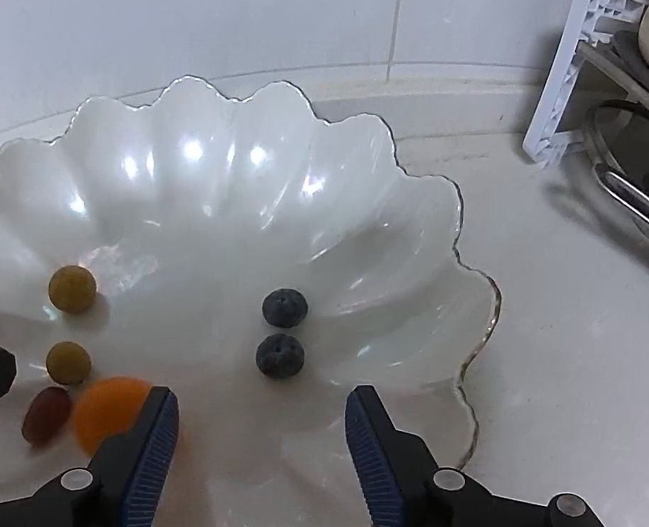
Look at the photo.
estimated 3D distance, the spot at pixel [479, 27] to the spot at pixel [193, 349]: 31.3 cm
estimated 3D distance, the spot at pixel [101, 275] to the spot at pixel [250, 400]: 11.8 cm
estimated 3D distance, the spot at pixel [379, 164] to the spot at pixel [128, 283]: 15.7 cm
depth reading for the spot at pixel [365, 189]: 23.6 cm
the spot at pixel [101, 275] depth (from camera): 23.3 cm
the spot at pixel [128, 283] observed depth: 23.2 cm
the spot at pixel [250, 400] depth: 19.6 cm
